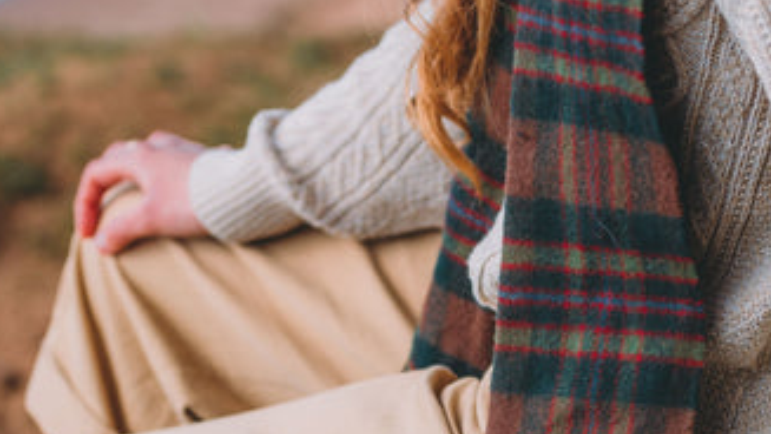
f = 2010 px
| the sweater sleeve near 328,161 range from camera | 173.6 cm |
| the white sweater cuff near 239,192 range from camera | 175.5 cm |
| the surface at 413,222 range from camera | 177.0 cm |
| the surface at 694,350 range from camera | 145.6 cm |
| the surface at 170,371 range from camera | 180.8 cm |
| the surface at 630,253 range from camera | 145.5 cm |
